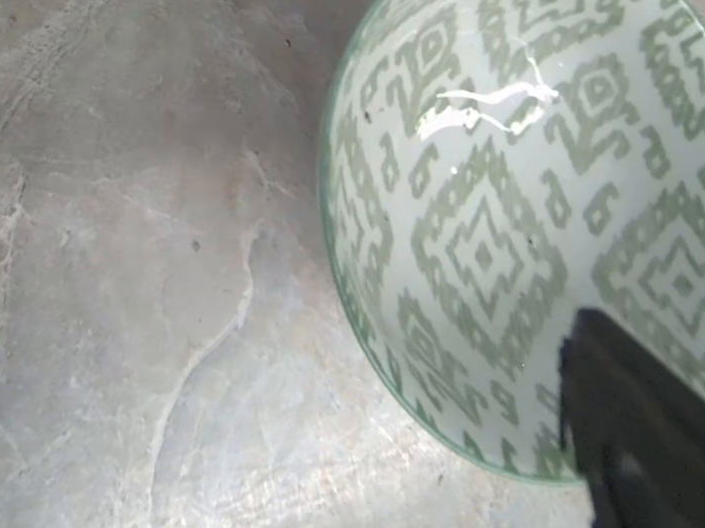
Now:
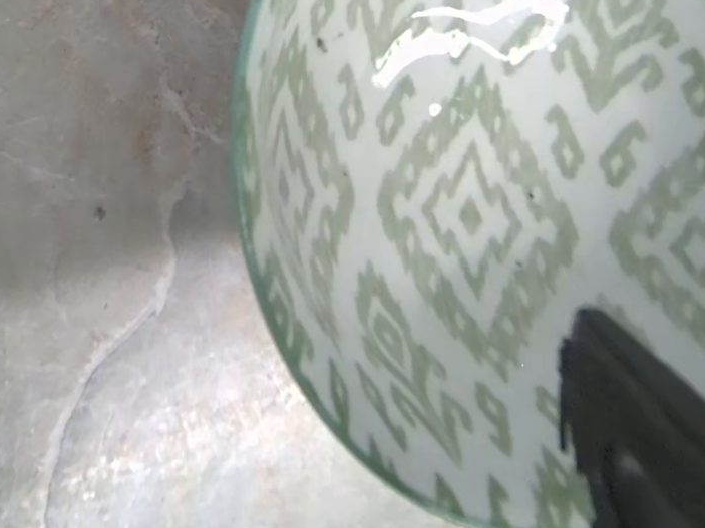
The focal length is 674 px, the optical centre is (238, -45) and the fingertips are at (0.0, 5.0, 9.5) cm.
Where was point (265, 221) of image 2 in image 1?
[338, 246]
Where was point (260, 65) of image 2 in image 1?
[334, 132]
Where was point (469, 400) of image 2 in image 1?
[486, 391]
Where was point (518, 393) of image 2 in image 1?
[523, 388]
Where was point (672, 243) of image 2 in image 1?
[639, 277]
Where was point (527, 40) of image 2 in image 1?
[525, 116]
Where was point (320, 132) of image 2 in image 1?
[367, 185]
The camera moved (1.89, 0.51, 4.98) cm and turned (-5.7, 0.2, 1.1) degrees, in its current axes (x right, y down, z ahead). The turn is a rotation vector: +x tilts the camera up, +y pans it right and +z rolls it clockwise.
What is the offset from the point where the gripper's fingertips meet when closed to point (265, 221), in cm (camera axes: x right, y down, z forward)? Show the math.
Match in image 1: (338, 246)
Lens distortion: small
With the camera's turn undone = (338, 246) rotated by (5.7, -0.2, -1.1) degrees = (337, 168)
Disparity in x = 337 − 265 = 72 px
Pixels from centre = 337 − 238 = 99 px
Depth = (focal length × move right − pixels from centre × move ahead) ÷ disparity = (674 × 1.89 − 99 × 4.98) ÷ 72 = (1273.86 − 493.02) ÷ 72 = 780.84 ÷ 72 = 10.8 cm
Right of the camera ≈ 0.4 cm
Down from the camera ≈ 4.0 cm
Offset = (right, down, depth) − fingertips = (0.4, 4.0, 10.8) − (0.0, 5.0, 9.5) = (0.4, -1.0, 1.3) cm
Is that point where the fingertips would close? no
